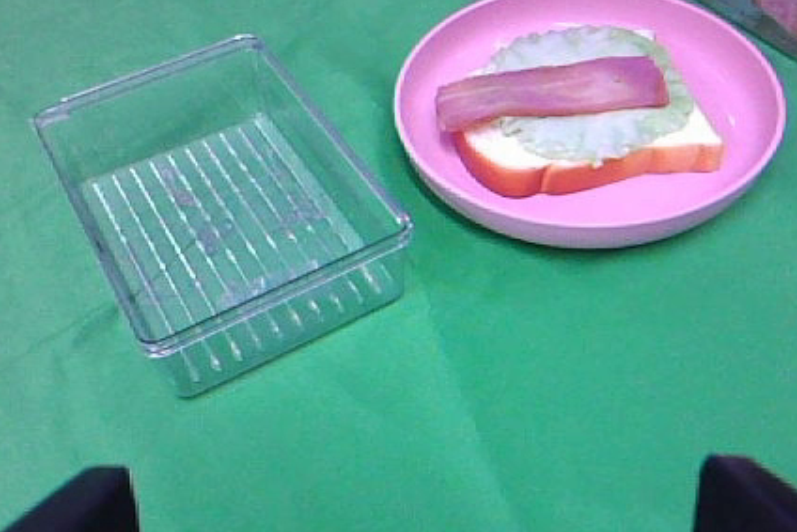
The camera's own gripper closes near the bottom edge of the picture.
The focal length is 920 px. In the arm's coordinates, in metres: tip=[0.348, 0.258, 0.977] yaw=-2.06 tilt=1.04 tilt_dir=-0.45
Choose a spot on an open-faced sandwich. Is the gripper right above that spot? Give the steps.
Open-faced sandwich: at (576, 108)
Spot straight below the gripper: below the image
Error right in the image ≈ 0.080 m
Error up in the image ≈ 0.338 m
Image right, in the arm's axes = (cos(yaw), sin(yaw)) = (cos(-2.06), sin(-2.06)) = (-0.470, -0.883)
Image up, in the arm's axes = (-sin(yaw), cos(yaw)) = (0.883, -0.470)
Move = error right * image right + error up * image up = 0.080 * (-0.470, -0.883) + 0.338 * (0.883, -0.470) = (0.261, -0.230) m
Target = tip + move = (0.348, 0.258) + (0.261, -0.230) = (0.609, 0.028) m
Distance to move = sqrt(0.261^2 + (-0.230)^2) = 0.348 m
Lined up (within 0.02 m)? 0.348 >= 0.02, so no
